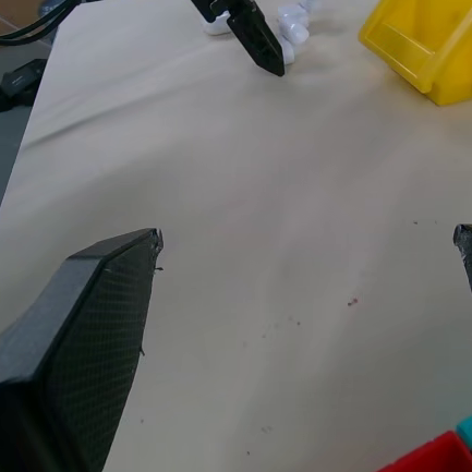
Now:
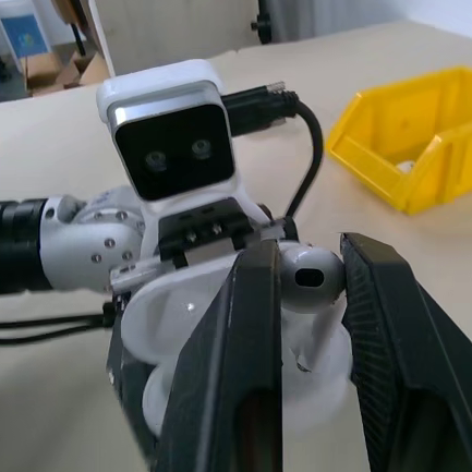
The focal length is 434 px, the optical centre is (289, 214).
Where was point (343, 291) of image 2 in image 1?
on the gripper
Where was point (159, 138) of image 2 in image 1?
out of view
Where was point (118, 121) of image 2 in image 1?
out of view
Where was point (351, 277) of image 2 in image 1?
on the gripper
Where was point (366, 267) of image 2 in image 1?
on the gripper
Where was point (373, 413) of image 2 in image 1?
on the gripper
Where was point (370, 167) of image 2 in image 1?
[402, 50]
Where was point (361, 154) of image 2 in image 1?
[395, 37]
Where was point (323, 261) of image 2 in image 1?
moved
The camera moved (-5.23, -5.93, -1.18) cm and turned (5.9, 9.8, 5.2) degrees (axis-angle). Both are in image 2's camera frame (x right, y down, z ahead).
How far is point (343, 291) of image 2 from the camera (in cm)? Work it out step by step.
Same point in image 1: it moves with the camera, so can't triangulate
Depth ~ 9.8 cm
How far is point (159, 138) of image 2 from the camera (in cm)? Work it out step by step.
Same point in image 1: out of view, so can't triangulate
Depth ~ 15.6 cm
